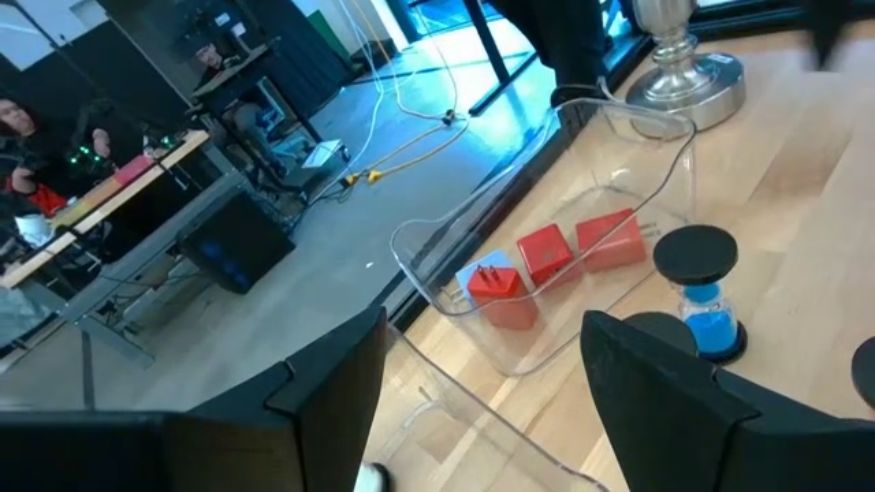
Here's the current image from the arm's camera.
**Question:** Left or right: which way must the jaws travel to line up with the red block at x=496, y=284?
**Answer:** Right.

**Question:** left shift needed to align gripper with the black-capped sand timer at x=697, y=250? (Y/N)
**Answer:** N.

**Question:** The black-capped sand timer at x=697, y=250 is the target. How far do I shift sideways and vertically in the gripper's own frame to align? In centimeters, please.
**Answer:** Right 14.8 centimetres; down 3.8 centimetres.

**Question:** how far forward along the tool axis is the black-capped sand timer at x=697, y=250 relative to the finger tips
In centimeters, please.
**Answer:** 16.0 centimetres.

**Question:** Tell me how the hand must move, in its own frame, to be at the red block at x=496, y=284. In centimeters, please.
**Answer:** Right 3.9 centimetres; down 11.1 centimetres; forward 27.2 centimetres.

